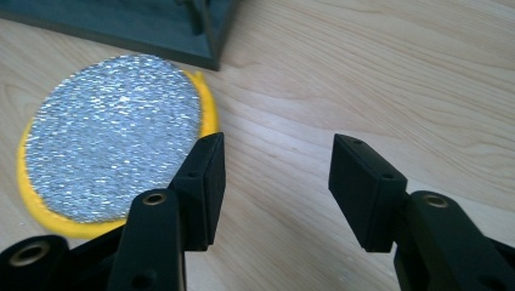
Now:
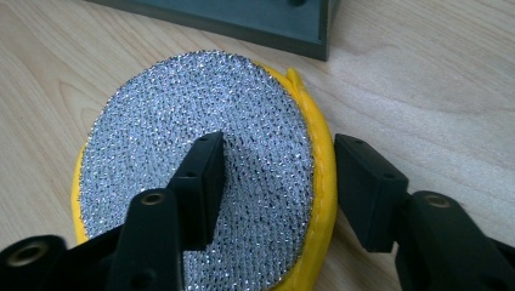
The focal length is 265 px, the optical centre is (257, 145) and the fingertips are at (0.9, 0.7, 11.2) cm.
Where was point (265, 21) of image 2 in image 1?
[177, 44]
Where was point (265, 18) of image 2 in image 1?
[174, 42]
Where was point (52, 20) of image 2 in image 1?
[5, 38]
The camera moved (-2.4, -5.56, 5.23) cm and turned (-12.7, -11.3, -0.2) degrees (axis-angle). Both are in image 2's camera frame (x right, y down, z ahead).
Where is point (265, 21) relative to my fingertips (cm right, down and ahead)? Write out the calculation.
In image 1: (177, 44)
Lens distortion: small
Without the rotation = (177, 44) rotated by (12.7, 11.3, 0.2) degrees = (226, -25)
Disparity in y = -25 − 21 = -46 px
Pixels from centre = -25 − 145 = -170 px
Depth = (focal length × move down − pixels from centre × move ahead) ÷ disparity = (265 × (-5.56) − (-170) × 5.23) ÷ (-46) = (-1473.4 − (-889.1)) ÷ (-46) = -584.3 ÷ (-46) = 12.7 cm
Right of the camera = (x − centre x) × depth ÷ focal length = (265 − 257) × 12.7 ÷ 265 = 0.4 cm
Down from the camera = (y − centre y) × depth ÷ focal length = (21 − 145) × 12.7 ÷ 265 = -5.9 cm
From the fingertips = (right, down, depth) − fingertips = (0.4, -5.9, 12.7) − (0.9, 0.7, 11.2) = (-0.5, -6.6, 1.5) cm
Between the fingers? no
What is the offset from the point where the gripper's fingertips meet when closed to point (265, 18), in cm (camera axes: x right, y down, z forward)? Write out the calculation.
In image 1: (174, 42)
Lens distortion: small
Without the rotation = (174, 42) rotated by (12.7, 11.3, 0.2) degrees = (223, -27)
Disparity in y = -27 − 18 = -45 px
Pixels from centre = -27 − 145 = -172 px
Depth = (focal length × move down − pixels from centre × move ahead) ÷ disparity = (265 × (-5.56) − (-172) × 5.23) ÷ (-45) = (-1473.4 − (-899.56)) ÷ (-45) = -573.84 ÷ (-45) = 12.8 cm
Right of the camera = (x − centre x) × depth ÷ focal length = (265 − 257) × 12.8 ÷ 265 = 0.4 cm
Down from the camera = (y − centre y) × depth ÷ focal length = (18 − 145) × 12.8 ÷ 265 = -6.1 cm
From the fingertips = (right, down, depth) − fingertips = (0.4, -6.1, 12.8) − (0.9, 0.7, 11.2) = (-0.5, -6.8, 1.6) cm
Between the fingers? no
